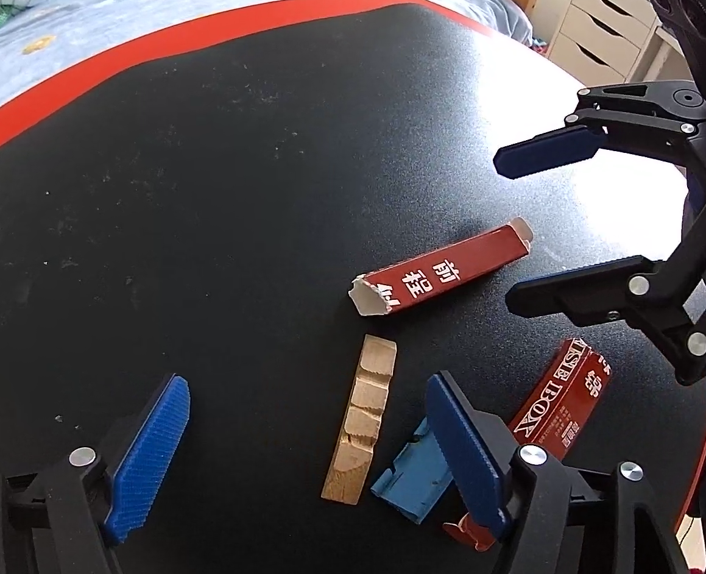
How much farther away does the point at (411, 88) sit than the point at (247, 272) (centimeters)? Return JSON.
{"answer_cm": 9.2}

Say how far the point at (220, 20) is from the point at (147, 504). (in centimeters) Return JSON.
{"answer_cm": 37.5}

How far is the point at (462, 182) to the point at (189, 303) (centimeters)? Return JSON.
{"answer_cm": 14.7}

